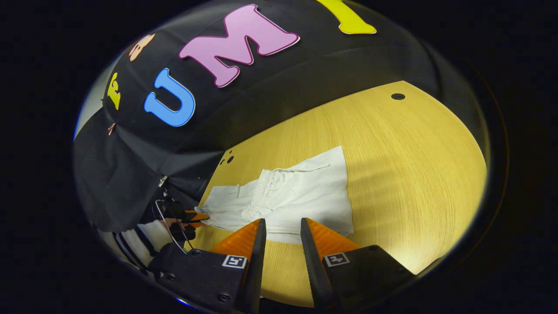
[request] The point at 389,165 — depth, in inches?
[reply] Looks like 9.8 in.
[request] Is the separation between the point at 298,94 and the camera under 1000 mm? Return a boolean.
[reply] True
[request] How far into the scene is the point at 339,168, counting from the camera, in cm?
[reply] Close to 30.8 cm.
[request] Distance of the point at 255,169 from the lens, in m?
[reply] I'd estimate 0.582 m.
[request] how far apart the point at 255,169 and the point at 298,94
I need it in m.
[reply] The distance is about 0.422 m.
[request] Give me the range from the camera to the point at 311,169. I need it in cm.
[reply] Looks like 35.3 cm.
